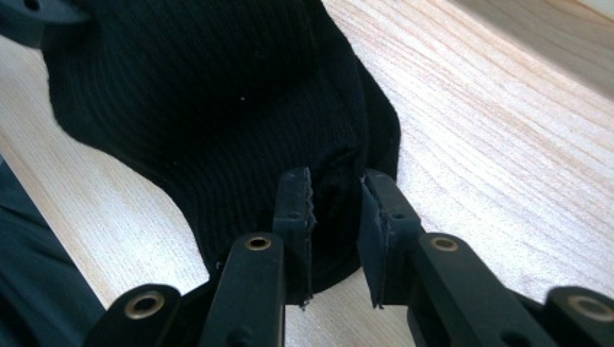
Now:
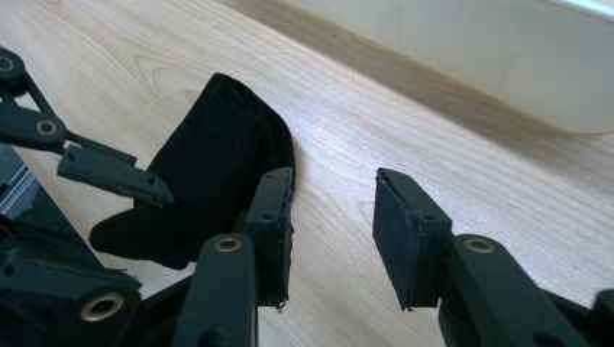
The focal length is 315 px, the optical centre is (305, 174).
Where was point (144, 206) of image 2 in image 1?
on the gripper
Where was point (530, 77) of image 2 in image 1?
out of view
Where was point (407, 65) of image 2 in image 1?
out of view
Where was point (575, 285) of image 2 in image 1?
out of view
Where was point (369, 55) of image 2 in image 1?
[557, 22]
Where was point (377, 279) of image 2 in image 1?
out of view
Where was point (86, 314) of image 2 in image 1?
on the gripper
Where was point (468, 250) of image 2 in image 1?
on the gripper
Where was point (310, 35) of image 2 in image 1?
out of view
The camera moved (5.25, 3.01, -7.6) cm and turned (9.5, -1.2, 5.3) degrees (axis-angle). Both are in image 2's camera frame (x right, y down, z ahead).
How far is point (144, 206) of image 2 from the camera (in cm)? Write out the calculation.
Match in image 1: it moves with the camera, so can't triangulate
Depth by eye ≈ 13.8 cm
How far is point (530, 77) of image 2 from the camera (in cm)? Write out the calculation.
Match in image 1: out of view, so can't triangulate
Depth by eye ≈ 13.8 cm
